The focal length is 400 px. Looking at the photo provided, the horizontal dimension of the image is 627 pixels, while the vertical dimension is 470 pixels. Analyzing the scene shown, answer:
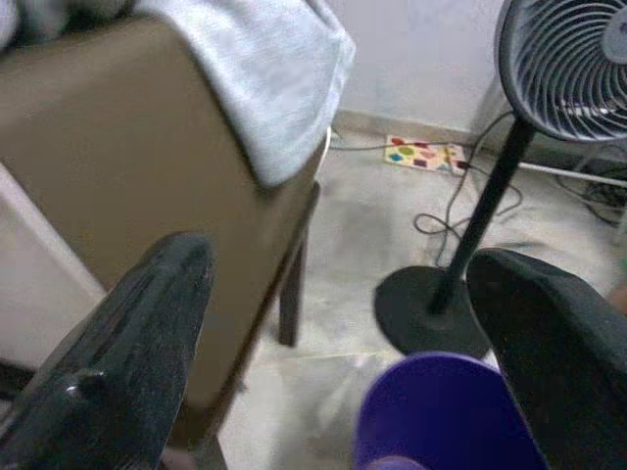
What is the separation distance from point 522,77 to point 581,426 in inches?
20.52

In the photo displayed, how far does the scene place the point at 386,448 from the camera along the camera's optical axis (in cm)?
70.5

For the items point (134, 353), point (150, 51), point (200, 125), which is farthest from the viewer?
point (200, 125)

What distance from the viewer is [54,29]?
17.3cm

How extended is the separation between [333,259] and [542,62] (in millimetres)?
678

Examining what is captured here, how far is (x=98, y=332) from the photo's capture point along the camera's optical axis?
0.201 feet

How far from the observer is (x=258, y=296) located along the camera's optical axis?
0.298 metres

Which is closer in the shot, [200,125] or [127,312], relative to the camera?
[127,312]

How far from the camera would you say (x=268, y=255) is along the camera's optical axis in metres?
0.313

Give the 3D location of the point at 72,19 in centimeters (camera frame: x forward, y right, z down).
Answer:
(17.7, -10.8, -9.6)

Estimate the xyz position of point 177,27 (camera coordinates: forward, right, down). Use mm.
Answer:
(207, -72, -108)

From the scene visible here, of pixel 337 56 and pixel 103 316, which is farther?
pixel 337 56

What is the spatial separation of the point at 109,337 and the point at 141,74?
0.523 ft

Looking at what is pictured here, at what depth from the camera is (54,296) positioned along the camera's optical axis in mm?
185

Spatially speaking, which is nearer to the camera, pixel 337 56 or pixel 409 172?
pixel 337 56

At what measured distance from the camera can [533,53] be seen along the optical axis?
18.53 inches

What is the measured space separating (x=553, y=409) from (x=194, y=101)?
0.208 meters

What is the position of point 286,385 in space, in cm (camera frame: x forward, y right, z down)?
(81.4, -5.9, 30.6)

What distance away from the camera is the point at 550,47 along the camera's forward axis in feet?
1.529

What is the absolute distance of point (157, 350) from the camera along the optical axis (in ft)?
0.222

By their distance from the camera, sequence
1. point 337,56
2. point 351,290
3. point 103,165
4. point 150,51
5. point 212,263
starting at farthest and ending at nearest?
point 351,290 → point 337,56 → point 150,51 → point 103,165 → point 212,263

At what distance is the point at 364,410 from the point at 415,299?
0.500 meters

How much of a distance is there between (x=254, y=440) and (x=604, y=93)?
30.06 inches
